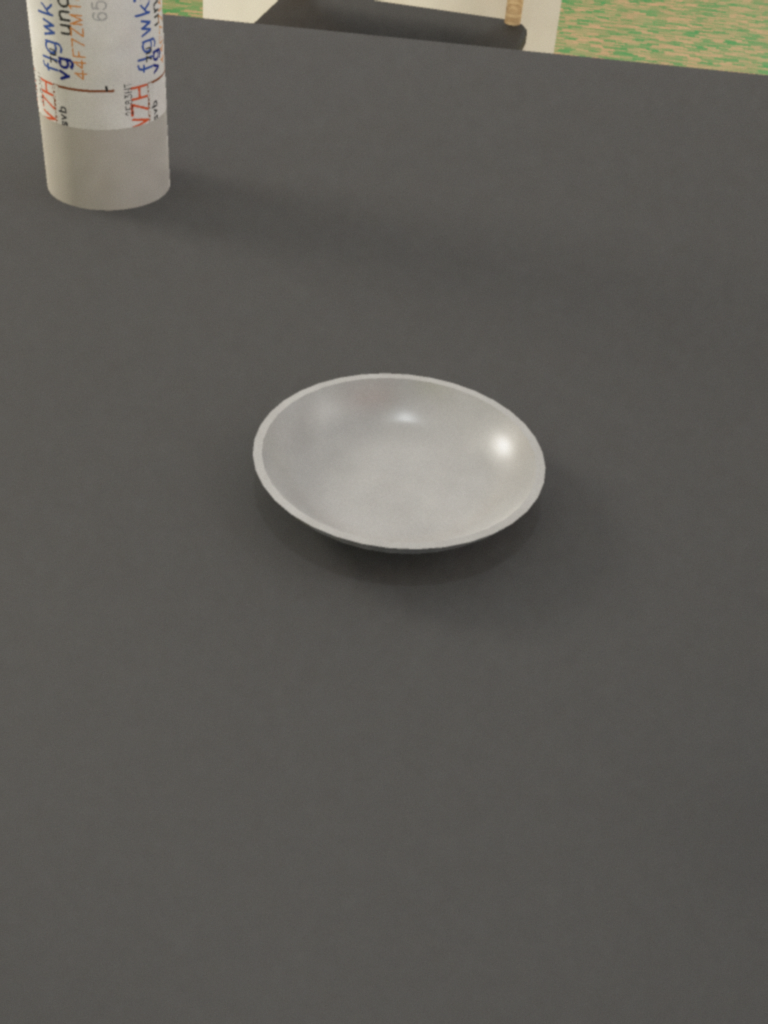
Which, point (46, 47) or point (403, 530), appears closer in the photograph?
point (403, 530)

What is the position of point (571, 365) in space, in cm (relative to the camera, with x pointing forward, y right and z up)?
(51.3, 7.8, 6.1)

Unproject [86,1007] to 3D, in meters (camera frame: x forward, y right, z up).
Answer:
(0.283, -0.068, -0.114)

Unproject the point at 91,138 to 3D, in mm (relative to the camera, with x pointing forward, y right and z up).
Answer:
(572, -136, 173)

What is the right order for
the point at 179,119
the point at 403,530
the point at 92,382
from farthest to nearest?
1. the point at 179,119
2. the point at 92,382
3. the point at 403,530

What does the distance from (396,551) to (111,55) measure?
0.296 meters

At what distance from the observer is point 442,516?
1.389 ft

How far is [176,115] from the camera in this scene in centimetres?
69.1

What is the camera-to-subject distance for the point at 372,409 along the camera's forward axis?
46.1 cm

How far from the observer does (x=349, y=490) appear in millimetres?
431

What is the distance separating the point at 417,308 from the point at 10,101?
30.4cm

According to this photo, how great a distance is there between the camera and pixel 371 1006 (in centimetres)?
28.8

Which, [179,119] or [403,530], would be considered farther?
[179,119]

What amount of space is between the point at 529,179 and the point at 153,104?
201 millimetres

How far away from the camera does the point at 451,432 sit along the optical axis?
45.7cm

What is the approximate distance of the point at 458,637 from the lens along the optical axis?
0.384 meters

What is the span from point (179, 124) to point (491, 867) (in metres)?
0.494

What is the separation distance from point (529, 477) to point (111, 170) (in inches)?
11.09

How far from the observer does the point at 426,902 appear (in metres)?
0.310

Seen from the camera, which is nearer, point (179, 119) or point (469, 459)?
point (469, 459)

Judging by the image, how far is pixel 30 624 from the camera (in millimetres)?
376

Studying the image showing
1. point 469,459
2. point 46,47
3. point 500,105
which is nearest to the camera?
point 469,459

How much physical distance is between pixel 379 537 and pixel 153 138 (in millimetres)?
278
